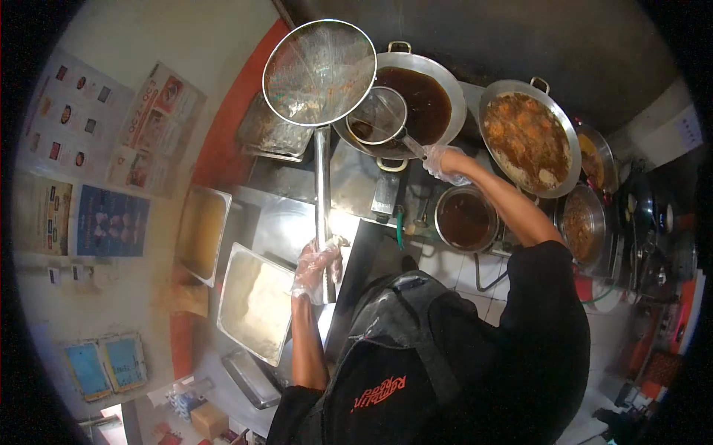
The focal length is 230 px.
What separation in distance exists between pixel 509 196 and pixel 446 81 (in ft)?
1.91

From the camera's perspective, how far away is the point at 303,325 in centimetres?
40.8

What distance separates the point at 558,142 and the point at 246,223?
1268mm

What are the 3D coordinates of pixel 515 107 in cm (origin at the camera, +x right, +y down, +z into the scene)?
(58.7, -42.0, 65.7)

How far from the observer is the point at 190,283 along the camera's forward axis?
73.1cm

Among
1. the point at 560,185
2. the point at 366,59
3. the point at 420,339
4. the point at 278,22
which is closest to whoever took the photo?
the point at 420,339

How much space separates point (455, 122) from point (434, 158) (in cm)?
33.4

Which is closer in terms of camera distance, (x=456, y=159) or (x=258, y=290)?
(x=456, y=159)

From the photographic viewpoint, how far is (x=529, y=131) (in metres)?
0.64

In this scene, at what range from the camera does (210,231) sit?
2.543 feet

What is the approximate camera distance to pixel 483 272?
133.4 centimetres

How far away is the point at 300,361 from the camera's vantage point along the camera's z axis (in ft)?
1.27

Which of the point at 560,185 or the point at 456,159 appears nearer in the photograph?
the point at 456,159

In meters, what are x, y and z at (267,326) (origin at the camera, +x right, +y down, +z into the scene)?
(-0.336, 0.390, 0.695)

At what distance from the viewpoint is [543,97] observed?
626 mm

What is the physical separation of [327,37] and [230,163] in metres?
0.73

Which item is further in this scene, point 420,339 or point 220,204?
point 220,204

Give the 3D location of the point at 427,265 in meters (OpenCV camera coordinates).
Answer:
(0.431, 0.321, 1.462)

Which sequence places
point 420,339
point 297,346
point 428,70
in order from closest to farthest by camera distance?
point 420,339
point 297,346
point 428,70

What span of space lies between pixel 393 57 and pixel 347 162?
1.626 ft

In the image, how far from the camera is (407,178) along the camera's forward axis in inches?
37.25

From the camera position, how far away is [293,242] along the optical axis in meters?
0.74

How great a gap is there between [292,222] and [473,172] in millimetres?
577
